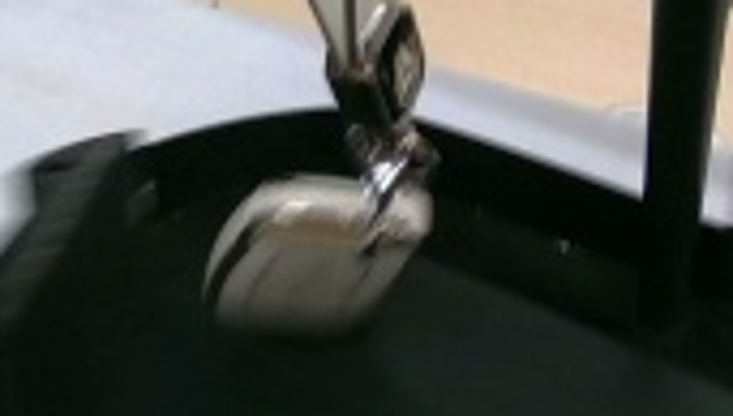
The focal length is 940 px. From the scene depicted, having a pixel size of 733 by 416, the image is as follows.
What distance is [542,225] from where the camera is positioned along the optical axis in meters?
0.24

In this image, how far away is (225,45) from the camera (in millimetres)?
333

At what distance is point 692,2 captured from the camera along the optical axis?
14.9 centimetres

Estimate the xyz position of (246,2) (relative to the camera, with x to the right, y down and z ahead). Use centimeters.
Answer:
(-4.9, -8.4, 37.4)

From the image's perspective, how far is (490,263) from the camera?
0.25m

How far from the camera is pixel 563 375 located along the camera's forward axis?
0.745 ft

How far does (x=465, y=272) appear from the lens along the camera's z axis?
0.820ft

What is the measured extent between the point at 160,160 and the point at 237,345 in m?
0.06

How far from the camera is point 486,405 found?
226 mm

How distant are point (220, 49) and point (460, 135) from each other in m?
0.13

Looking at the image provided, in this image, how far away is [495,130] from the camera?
0.923 ft

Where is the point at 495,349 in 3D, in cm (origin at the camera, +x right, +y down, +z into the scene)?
(3.2, 3.5, 23.5)

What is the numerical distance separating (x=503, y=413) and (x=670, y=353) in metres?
0.04

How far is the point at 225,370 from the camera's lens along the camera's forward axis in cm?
24.4

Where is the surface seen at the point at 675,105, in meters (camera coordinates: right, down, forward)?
(0.055, -0.019, 0.168)

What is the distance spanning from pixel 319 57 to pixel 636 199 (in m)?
0.14

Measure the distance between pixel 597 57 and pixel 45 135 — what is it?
192 mm
